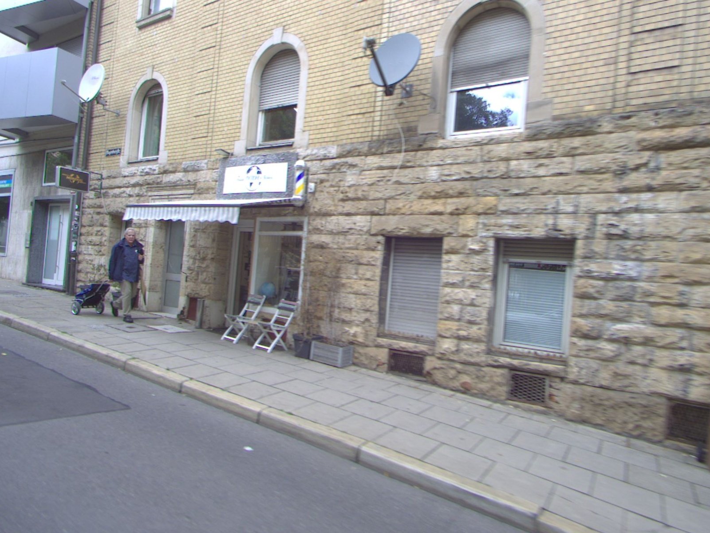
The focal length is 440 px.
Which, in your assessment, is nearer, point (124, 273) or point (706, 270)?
point (706, 270)

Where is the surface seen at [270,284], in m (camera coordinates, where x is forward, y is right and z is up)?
(8.64, -1.64, -0.33)

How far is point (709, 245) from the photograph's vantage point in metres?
4.60

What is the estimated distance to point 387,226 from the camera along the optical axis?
672cm

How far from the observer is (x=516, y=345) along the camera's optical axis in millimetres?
5965

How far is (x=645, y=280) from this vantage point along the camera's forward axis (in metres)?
4.89

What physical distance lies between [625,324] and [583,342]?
1.60ft

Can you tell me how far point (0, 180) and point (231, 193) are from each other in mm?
10735

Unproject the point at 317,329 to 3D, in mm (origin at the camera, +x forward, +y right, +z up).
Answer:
(7337, -620, -1013)

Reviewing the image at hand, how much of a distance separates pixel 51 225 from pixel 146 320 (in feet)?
21.6

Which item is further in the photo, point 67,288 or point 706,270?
point 67,288

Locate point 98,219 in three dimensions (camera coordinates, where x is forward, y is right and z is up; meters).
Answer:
(11.30, -6.44, 1.13)

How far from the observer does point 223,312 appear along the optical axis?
913 cm

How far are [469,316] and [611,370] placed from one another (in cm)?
179

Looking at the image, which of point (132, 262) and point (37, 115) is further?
point (37, 115)

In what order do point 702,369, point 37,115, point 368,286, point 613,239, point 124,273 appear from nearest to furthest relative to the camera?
1. point 702,369
2. point 613,239
3. point 368,286
4. point 124,273
5. point 37,115

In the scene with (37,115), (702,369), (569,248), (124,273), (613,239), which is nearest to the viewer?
(702,369)

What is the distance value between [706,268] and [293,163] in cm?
612

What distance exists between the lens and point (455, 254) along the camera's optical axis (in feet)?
20.1

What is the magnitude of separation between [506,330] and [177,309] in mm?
6948

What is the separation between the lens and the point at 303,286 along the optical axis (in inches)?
296

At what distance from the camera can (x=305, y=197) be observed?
7.48 metres

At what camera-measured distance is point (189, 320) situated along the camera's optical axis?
9.19 metres
